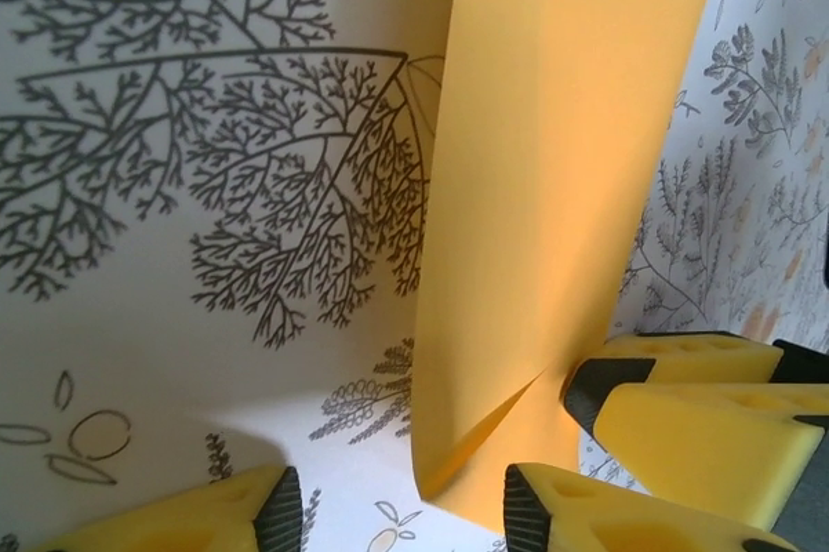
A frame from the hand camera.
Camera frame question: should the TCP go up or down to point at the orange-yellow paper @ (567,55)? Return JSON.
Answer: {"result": "up"}
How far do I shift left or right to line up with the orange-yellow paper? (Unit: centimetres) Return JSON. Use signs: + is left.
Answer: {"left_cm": -3.0}
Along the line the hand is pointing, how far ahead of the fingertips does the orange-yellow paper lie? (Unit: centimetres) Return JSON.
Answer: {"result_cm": 3.7}
